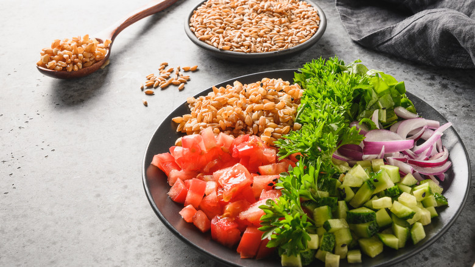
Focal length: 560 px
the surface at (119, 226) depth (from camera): 491 millimeters
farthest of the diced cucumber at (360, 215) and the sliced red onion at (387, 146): the sliced red onion
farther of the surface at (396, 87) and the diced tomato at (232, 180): the surface at (396, 87)
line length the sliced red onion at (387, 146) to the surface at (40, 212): 314 millimeters
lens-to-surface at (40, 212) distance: 509 millimeters
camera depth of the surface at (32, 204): 517 millimeters
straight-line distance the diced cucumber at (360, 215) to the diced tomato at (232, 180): 104 millimeters
